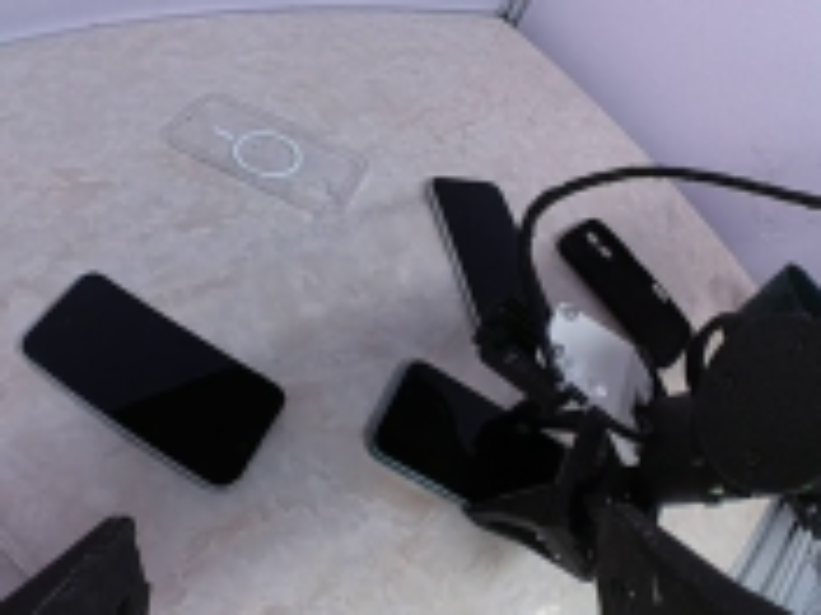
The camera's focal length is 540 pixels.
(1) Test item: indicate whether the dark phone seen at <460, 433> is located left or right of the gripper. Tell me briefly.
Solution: Easy: right.
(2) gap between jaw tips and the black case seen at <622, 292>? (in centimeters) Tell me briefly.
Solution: 41.9 cm, roughly.
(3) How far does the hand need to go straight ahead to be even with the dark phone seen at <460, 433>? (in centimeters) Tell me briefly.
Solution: About 18.3 cm, forward only.
